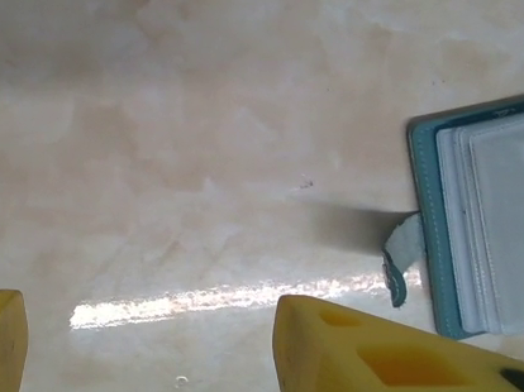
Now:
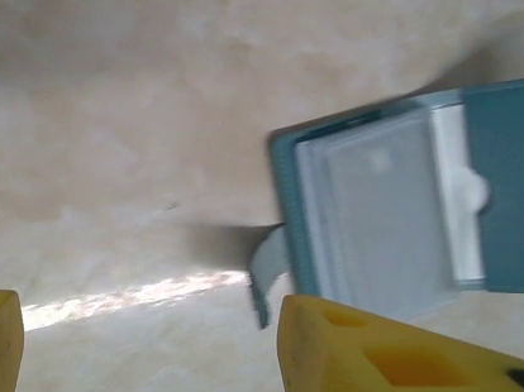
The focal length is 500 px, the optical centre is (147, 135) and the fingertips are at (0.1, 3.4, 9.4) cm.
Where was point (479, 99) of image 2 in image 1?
out of view
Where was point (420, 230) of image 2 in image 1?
out of view
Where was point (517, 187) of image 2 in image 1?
out of view
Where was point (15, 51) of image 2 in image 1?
[170, 33]
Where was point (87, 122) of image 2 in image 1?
[231, 100]
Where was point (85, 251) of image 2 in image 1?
[222, 221]
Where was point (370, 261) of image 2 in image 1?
[514, 256]
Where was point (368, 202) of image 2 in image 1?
[516, 195]
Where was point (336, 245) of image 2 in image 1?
[476, 236]
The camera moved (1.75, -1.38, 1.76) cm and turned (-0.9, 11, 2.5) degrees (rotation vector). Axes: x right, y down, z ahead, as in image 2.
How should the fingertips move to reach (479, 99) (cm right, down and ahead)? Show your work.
In image 1: out of view, so can't triangulate
Depth by eye: about 22.8 cm
Right of the camera: about 15.3 cm
Down from the camera: about -1.7 cm
From the fingertips = (right, down, depth) - fingertips = (15.3, -1.7, 22.8) - (0.1, 3.4, 9.4) = (15.2, -5.1, 13.4) cm
Would the fingertips close on that exact spot? no
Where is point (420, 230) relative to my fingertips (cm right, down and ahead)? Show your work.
In image 1: out of view, so can't triangulate
Depth by eye: about 23.2 cm
Right of the camera: about 12.8 cm
Down from the camera: about 4.5 cm
From the fingertips = (right, down, depth) - fingertips = (12.8, 4.5, 23.2) - (0.1, 3.4, 9.4) = (12.7, 1.1, 13.8) cm
Would the fingertips close on that exact spot? no
